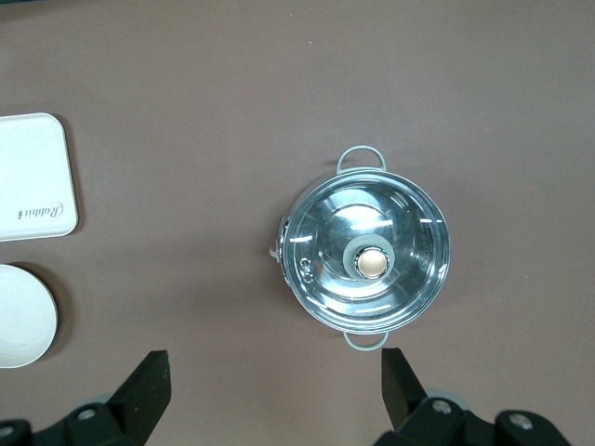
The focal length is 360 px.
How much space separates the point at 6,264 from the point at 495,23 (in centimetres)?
97.5

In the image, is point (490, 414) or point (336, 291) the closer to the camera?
point (336, 291)

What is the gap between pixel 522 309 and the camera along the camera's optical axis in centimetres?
65.7

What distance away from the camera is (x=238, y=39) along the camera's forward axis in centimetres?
61.2

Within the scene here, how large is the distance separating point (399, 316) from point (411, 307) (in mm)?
23

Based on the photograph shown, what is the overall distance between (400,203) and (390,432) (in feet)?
1.660

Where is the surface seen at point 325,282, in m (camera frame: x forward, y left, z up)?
(0.589, -0.043, -0.096)

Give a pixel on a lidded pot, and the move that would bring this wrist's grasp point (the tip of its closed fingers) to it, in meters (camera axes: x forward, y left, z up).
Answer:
(364, 263), offset (0.308, -0.096, 0.009)

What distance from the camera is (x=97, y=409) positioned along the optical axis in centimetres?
10.6

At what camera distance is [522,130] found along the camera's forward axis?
24.37 inches

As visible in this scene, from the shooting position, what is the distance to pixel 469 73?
0.610m

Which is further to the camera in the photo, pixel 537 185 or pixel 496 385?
pixel 496 385

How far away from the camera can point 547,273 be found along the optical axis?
0.648 metres

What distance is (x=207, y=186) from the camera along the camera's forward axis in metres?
0.643

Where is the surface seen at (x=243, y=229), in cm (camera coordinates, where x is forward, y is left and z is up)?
(65.2, 10.2, -1.0)

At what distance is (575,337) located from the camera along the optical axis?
661 mm

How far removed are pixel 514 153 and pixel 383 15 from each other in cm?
32.9
